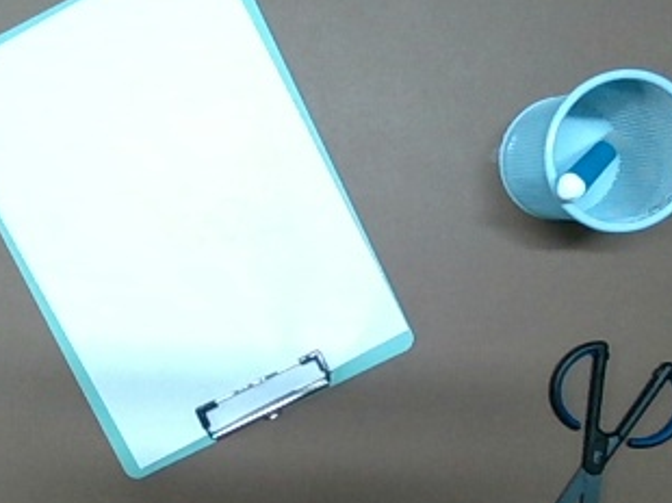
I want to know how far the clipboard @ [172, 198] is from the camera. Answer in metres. Looks like 0.563 m.
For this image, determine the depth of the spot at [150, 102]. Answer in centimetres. It's roughly 56.1 cm from the lens.
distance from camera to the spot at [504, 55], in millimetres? That's 583 mm.
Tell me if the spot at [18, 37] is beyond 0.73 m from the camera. No
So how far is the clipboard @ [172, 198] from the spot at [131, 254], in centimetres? Somewhere around 4.7 cm.
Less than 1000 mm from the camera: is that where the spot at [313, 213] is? Yes
